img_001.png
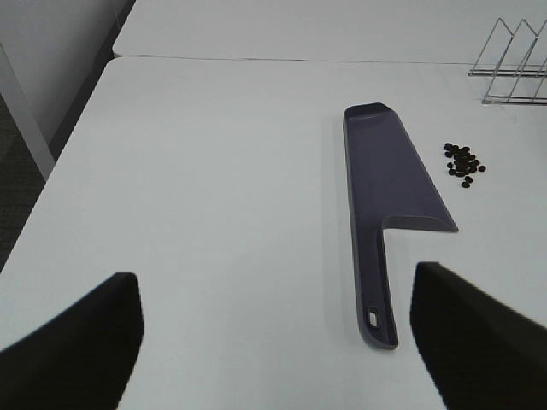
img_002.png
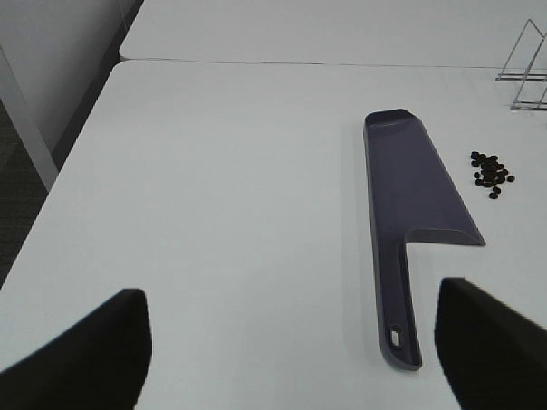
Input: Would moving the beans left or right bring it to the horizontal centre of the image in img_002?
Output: Left.
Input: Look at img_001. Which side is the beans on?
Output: Right.
